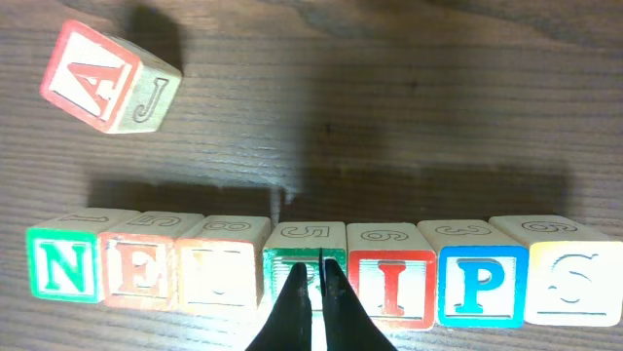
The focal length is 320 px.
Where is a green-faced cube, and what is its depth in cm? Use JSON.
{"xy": [61, 240], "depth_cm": 11.9}
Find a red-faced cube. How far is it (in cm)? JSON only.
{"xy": [392, 257], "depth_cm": 10.8}
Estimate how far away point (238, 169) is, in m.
0.14
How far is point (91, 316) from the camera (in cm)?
15.8
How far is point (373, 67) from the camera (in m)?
0.13
